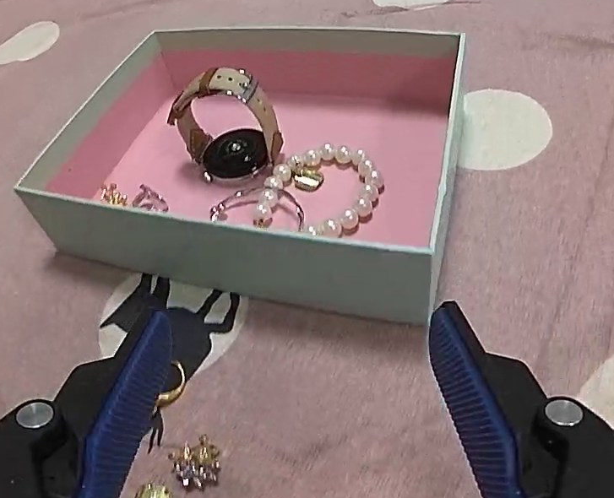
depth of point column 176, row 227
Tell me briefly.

7.8 inches or so.

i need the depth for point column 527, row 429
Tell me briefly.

Around 3.0 inches.

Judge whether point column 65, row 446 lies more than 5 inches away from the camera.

No

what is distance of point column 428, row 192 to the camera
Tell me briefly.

Maybe 9.6 inches.

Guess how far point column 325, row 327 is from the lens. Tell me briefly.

The camera is 8.3 inches from point column 325, row 327.

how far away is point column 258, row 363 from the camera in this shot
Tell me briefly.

About 8.0 inches from the camera.

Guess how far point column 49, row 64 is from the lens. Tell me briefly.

Roughly 14.4 inches.

